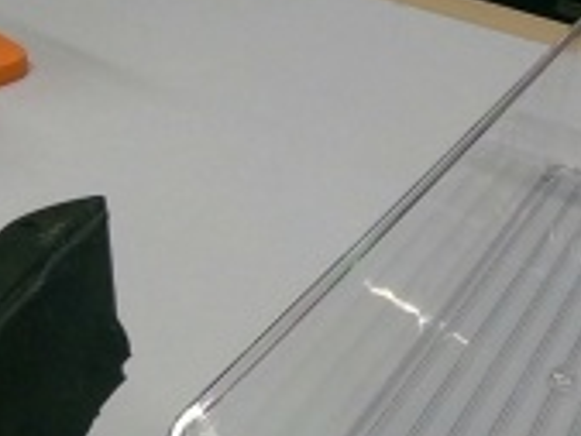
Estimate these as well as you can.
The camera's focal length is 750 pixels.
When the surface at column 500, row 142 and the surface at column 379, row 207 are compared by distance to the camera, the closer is the surface at column 500, row 142.
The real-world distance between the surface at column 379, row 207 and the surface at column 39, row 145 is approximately 6.2 inches.
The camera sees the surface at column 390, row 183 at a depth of 12.9 inches.
